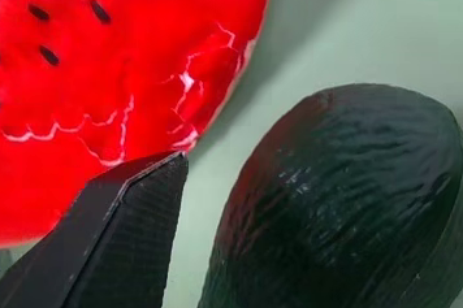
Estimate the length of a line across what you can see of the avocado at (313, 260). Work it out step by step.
Actual size ~ 5.3 cm
Opposite edges: (216, 235), (455, 298)
Apparent size = sqrt((455 - 216)**2 + (298 - 235)**2) = 247 px
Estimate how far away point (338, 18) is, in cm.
16.9
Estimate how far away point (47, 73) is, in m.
0.13
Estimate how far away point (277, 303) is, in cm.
9.7
